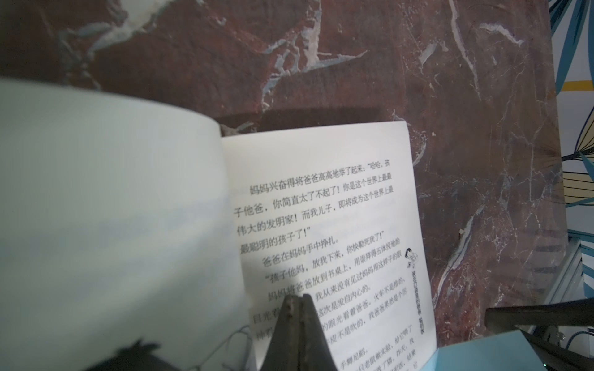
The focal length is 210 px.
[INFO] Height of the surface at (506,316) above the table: 2.0 inches
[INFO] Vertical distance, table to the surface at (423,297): 0.9 inches
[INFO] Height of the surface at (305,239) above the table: 0.9 inches
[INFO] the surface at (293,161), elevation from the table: 0.8 inches
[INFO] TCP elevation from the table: 1.0 inches
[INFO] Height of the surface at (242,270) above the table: 0.7 inches
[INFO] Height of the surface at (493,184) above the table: 0.0 inches
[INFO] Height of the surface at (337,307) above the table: 0.9 inches
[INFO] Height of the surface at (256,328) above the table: 0.8 inches
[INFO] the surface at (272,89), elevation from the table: 0.0 inches
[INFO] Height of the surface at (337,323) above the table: 0.9 inches
